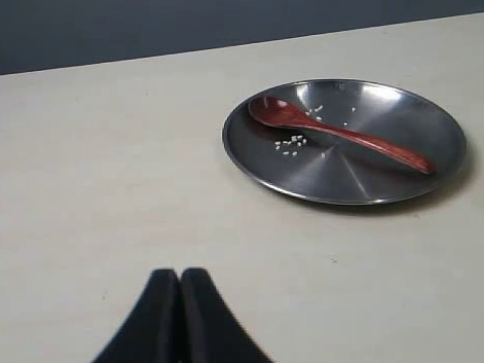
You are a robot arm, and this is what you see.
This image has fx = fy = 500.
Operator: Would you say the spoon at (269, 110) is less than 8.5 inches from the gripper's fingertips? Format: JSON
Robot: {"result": false}
